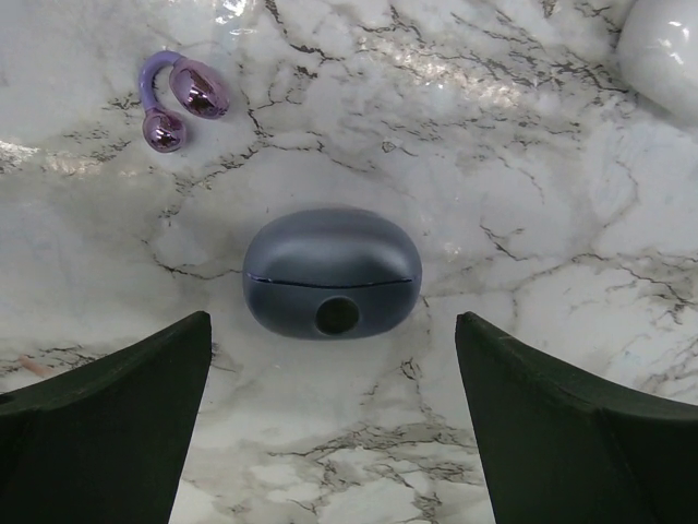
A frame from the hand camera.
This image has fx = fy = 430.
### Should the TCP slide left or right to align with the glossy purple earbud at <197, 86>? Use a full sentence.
Aligning the TCP with the glossy purple earbud at <197, 86> requires a shift to the left.

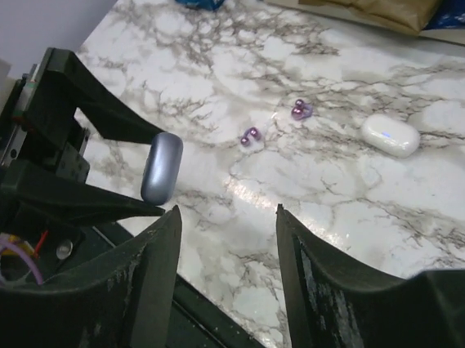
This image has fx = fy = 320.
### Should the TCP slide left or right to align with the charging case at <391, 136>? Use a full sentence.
Aligning the TCP with the charging case at <391, 136> requires a shift to the right.

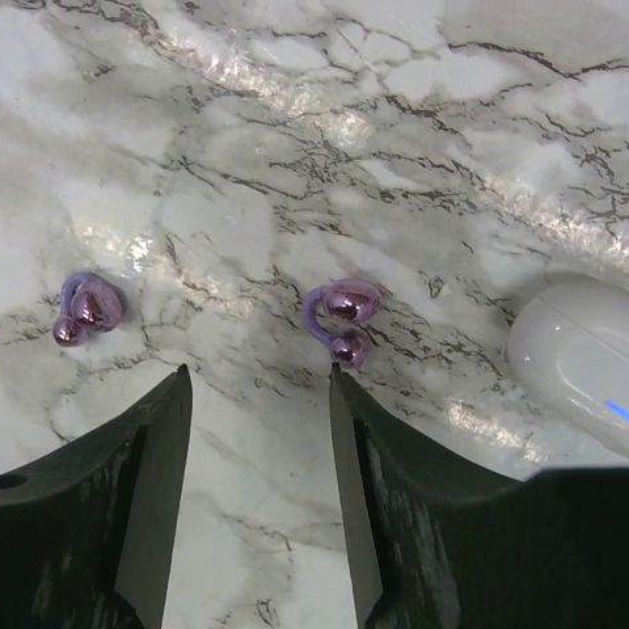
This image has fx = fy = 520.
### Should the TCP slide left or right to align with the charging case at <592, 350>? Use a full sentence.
Aligning the TCP with the charging case at <592, 350> requires a shift to the right.

